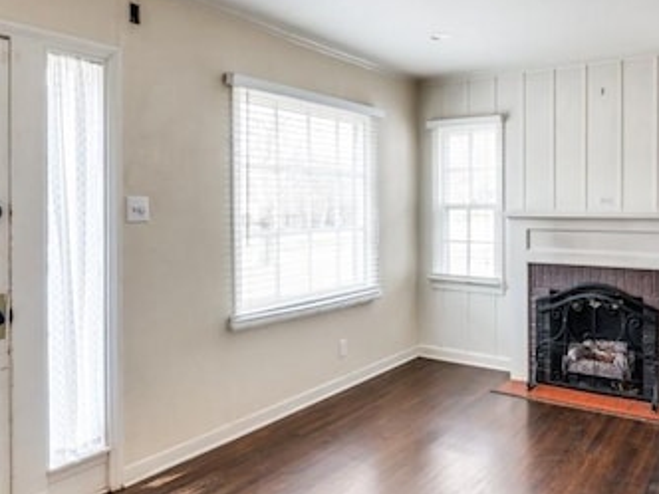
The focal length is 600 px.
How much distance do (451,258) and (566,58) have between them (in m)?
2.01

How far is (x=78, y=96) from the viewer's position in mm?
3113

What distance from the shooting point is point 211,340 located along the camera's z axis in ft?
12.3

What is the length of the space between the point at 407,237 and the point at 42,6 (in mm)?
3455

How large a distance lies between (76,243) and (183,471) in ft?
4.51

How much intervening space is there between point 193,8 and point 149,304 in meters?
1.69

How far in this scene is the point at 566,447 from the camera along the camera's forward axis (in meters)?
3.50

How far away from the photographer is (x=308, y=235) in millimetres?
4443

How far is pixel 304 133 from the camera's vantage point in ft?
14.3

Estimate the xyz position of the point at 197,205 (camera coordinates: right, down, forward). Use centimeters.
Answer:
(-74, -24, 365)

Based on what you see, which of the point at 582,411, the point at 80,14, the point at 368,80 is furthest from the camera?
the point at 368,80

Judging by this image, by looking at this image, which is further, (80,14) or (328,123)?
(328,123)

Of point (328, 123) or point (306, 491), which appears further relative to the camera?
point (328, 123)

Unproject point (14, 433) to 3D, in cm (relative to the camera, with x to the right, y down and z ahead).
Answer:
(-138, 83, 291)

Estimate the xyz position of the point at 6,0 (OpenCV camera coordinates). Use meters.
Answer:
(-1.37, -1.07, 2.83)

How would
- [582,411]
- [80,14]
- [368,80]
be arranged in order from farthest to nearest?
[368,80] → [582,411] → [80,14]

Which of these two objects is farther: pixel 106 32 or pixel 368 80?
pixel 368 80

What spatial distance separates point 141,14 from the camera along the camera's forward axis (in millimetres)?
3329

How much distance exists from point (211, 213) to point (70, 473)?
1.53m

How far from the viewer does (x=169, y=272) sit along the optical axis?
3.51 metres

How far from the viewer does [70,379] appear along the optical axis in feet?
10.3

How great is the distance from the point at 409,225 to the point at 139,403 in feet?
9.82

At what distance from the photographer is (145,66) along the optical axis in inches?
132
